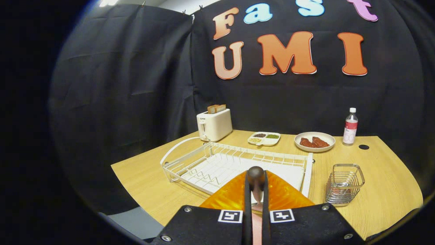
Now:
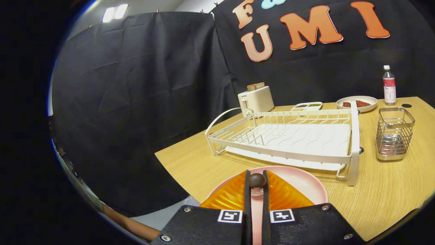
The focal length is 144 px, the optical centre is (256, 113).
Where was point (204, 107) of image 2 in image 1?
[162, 118]
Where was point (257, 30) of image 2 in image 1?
[231, 45]
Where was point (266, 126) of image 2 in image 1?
[222, 158]
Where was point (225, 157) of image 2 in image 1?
[181, 186]
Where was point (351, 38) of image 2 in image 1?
[324, 71]
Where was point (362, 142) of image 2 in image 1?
[312, 187]
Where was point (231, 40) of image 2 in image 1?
[203, 50]
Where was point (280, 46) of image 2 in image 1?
[250, 68]
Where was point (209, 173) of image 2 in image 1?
[167, 203]
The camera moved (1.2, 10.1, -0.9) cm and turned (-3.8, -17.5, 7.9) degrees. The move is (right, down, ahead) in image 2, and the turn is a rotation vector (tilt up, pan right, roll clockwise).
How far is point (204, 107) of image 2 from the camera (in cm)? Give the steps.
In image 1: (162, 118)
Lens distortion: too large to triangulate
Estimated depth ≈ 108.1 cm
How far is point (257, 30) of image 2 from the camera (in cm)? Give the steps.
In image 1: (231, 45)
Lens distortion: too large to triangulate
Estimated depth ≈ 87.9 cm
